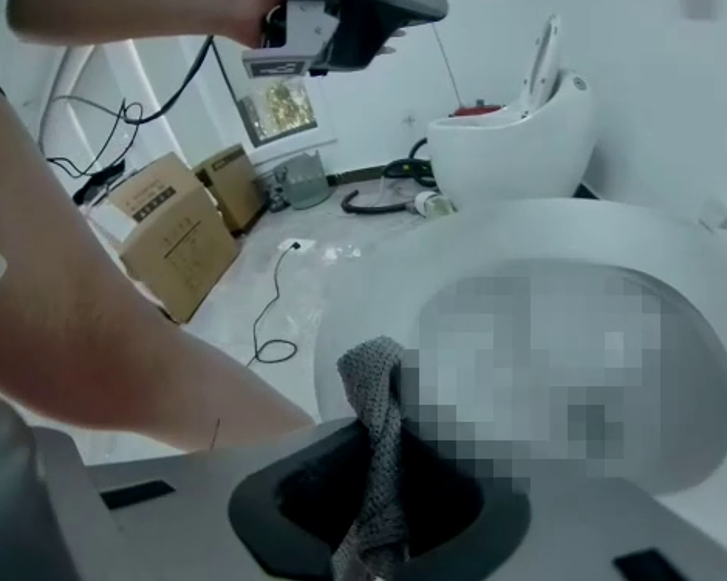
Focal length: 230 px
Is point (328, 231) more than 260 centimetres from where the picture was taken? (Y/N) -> N
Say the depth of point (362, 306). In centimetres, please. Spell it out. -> twenty centimetres
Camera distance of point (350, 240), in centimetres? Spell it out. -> one hundred twenty-one centimetres
